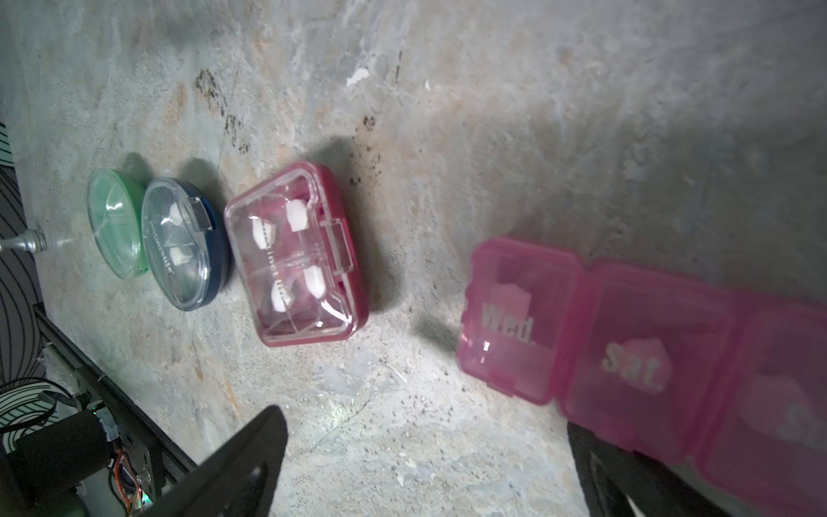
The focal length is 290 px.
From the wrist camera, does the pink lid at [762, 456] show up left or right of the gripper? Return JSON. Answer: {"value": "right"}
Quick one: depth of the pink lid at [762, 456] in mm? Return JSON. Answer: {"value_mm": 62}
